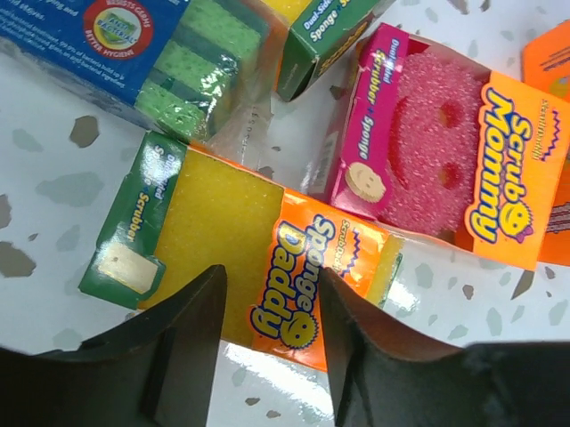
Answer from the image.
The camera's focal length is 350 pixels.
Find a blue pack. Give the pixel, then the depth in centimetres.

(107, 36), 12.9 centimetres

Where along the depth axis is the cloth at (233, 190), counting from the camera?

I can't see the cloth here.

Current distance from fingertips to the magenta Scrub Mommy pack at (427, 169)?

10.3 centimetres

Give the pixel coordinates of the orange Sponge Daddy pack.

(267, 259)

